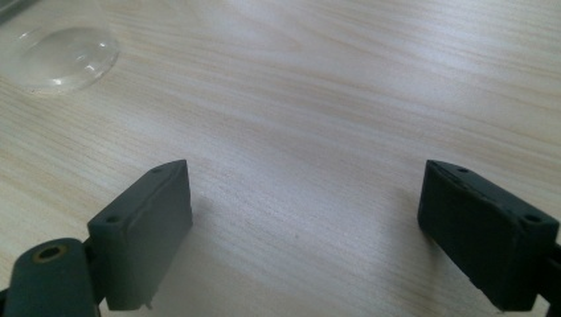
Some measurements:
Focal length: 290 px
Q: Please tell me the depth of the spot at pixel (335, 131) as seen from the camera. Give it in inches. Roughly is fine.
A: 5
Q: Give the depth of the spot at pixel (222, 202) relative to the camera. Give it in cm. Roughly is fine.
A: 11
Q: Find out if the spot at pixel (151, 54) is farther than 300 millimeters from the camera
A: No
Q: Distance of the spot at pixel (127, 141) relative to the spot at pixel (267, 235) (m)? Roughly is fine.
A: 0.07
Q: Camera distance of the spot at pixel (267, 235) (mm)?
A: 107
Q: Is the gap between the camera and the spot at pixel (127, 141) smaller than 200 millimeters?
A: Yes
